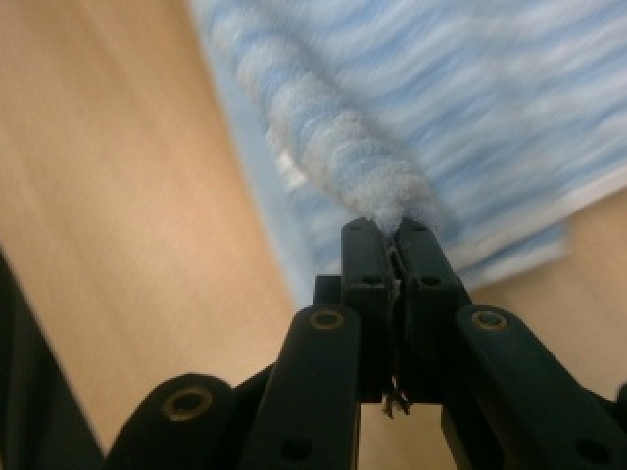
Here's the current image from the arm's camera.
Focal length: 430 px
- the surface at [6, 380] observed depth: 6.9 in
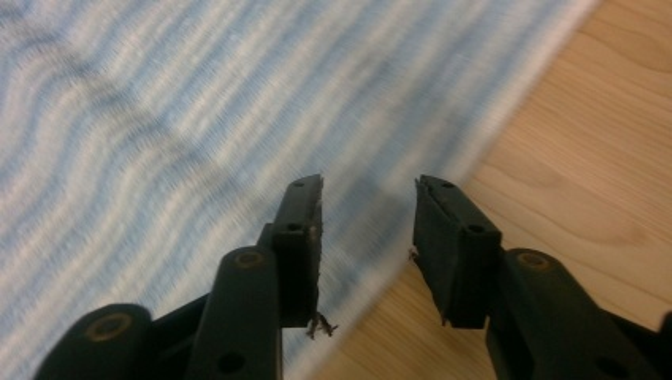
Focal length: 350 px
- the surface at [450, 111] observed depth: 5.1 in
